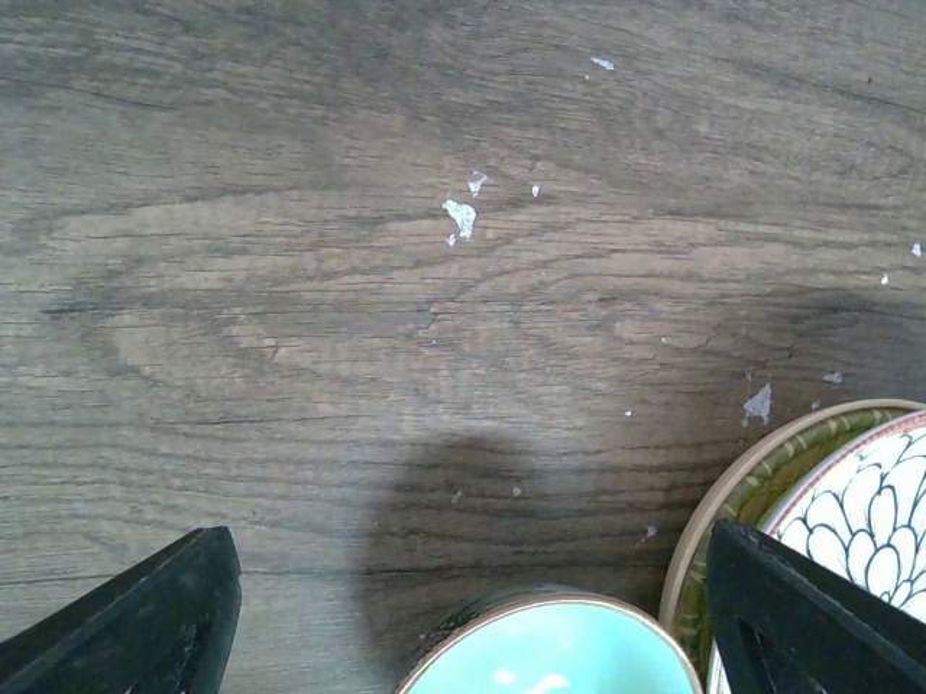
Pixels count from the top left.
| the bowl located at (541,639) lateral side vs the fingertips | Right. |
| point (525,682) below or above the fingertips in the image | Below. |
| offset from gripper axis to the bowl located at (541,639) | Right: 27 mm and down: 118 mm. |
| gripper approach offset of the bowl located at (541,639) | 76 mm. |
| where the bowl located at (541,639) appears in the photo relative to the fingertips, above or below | Below. |
